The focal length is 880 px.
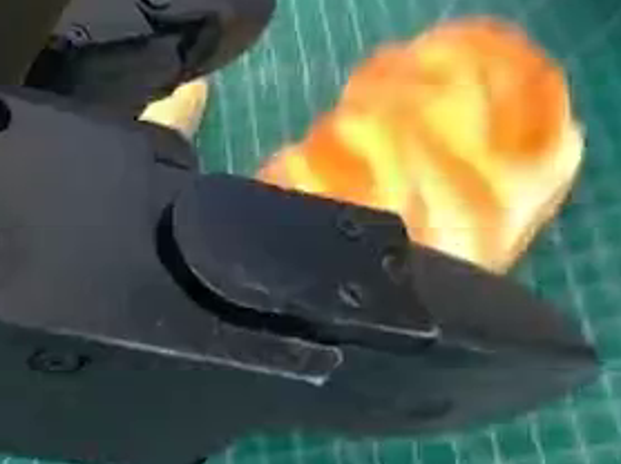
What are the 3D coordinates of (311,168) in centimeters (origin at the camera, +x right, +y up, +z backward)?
(0.0, 1.6, -22.5)

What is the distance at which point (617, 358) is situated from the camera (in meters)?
0.236

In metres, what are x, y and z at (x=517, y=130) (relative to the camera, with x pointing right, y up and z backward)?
(0.052, 0.026, -0.233)

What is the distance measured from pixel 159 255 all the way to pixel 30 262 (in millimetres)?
12

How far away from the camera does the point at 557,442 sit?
229 mm

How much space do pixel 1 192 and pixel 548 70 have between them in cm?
20.0

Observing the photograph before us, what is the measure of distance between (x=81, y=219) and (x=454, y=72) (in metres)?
0.183

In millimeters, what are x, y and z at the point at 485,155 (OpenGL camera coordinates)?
(43, 20, -228)

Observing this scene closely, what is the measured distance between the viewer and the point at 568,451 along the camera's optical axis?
22.8 cm

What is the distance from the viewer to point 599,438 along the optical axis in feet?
0.748

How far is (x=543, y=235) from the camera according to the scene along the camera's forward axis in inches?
9.93

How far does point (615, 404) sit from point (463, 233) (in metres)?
0.056

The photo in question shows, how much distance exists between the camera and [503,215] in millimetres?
225

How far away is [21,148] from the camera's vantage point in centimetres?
7.0

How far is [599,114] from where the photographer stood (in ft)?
0.871

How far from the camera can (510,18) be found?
28.6 centimetres
